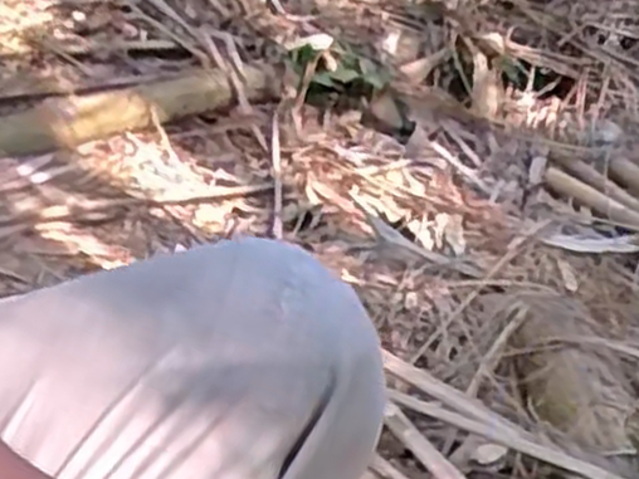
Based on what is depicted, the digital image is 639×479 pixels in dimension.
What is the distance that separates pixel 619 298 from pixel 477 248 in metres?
0.233

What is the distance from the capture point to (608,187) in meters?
1.669

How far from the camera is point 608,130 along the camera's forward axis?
188.2 centimetres

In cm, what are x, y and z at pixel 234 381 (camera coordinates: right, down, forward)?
(-3.5, 5.9, 40.4)

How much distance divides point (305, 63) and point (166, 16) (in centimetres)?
24.0

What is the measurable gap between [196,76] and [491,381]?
0.744 m

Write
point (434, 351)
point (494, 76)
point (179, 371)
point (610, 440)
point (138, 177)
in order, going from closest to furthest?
point (179, 371)
point (610, 440)
point (434, 351)
point (138, 177)
point (494, 76)

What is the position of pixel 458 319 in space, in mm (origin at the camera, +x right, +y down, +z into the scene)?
(189, 109, 1272)

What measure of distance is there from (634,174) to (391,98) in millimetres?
476

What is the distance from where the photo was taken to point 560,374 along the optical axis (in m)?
1.054

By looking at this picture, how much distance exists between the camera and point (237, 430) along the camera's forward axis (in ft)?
1.317

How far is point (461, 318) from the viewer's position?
1.273 metres

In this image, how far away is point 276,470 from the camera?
0.404 m

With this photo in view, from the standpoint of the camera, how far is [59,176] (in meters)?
1.345

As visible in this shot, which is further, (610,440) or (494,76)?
(494,76)

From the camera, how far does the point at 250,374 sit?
0.404 meters

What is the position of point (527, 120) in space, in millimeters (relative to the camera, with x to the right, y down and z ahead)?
(426, -245, 1892)

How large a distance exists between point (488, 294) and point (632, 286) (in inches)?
9.84

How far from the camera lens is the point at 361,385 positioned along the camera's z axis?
42.8 centimetres

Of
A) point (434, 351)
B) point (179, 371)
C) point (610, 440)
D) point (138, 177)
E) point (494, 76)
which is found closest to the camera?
point (179, 371)

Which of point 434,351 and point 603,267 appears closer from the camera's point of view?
point 434,351

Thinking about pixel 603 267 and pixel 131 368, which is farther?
pixel 603 267

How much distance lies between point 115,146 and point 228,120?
197mm
